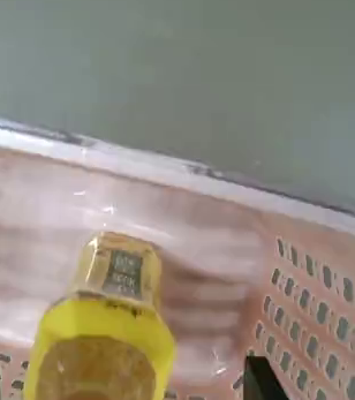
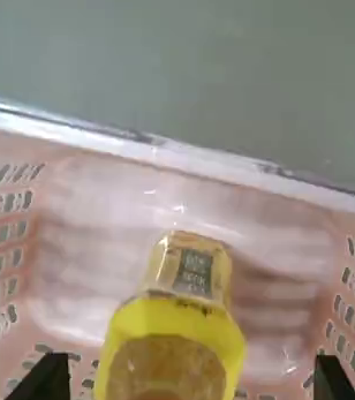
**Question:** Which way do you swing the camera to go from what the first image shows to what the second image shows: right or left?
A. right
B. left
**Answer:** B

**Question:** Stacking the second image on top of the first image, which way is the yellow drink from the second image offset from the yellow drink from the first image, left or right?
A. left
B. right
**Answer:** B

